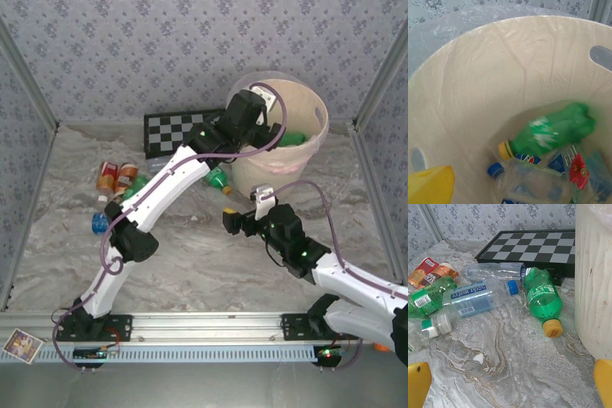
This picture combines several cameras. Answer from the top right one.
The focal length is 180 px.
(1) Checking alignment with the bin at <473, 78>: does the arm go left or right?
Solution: Left
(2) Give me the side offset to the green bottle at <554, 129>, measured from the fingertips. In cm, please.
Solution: Right 3.5cm
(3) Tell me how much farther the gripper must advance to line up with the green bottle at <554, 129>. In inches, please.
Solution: 7.3in
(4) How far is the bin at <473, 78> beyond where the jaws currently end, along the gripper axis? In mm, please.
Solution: 163mm
